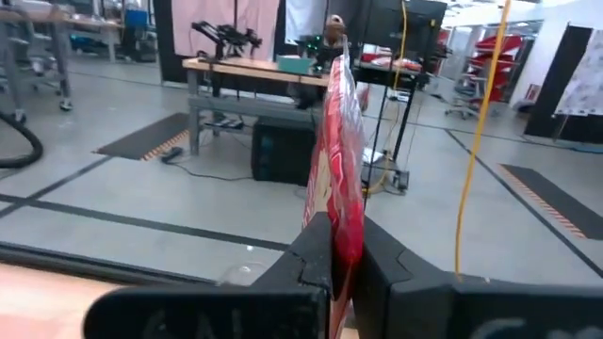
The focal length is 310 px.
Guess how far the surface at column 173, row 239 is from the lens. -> Around 5.6 ft
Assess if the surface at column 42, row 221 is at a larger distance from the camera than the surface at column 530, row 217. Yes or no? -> No
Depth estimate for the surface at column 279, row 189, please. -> Around 7.9 ft
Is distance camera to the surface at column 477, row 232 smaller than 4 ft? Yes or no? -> No
